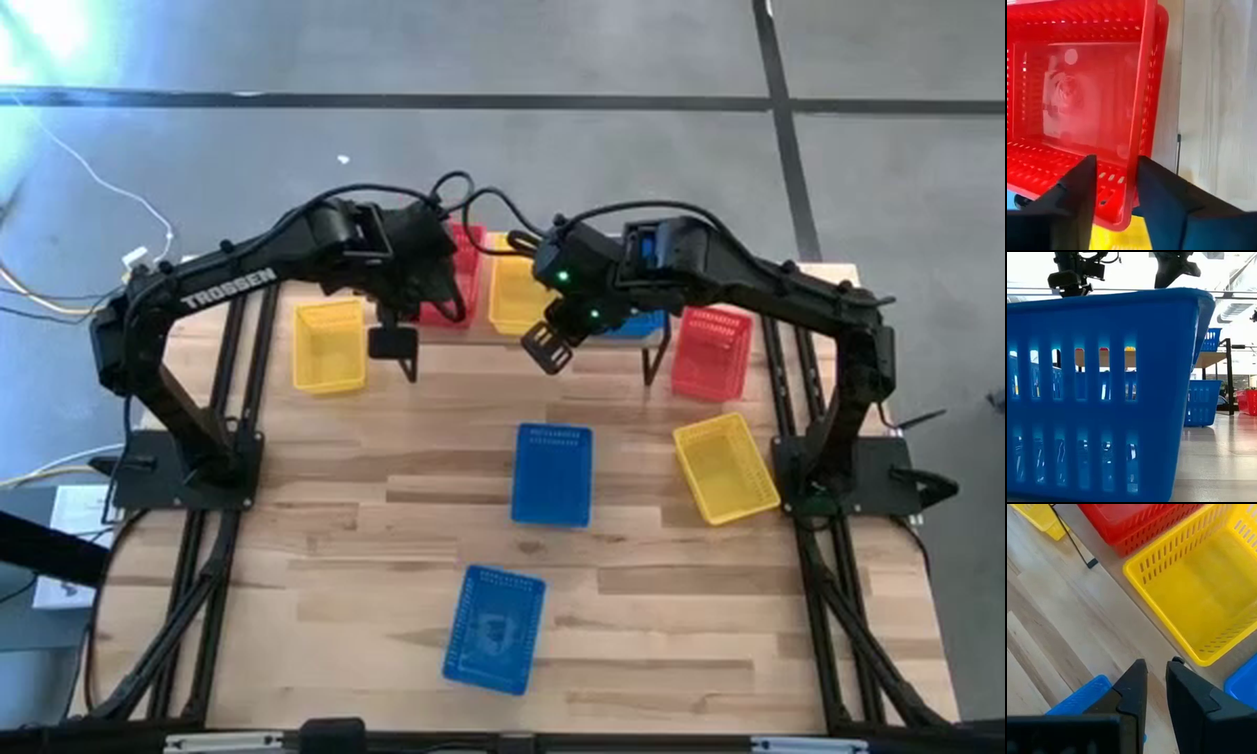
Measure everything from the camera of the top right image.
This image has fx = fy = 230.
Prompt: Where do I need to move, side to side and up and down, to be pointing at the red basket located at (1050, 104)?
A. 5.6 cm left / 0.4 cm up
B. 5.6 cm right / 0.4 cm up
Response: A. 5.6 cm left / 0.4 cm up

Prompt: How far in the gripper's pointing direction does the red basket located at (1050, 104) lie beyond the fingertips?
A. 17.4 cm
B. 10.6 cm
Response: B. 10.6 cm

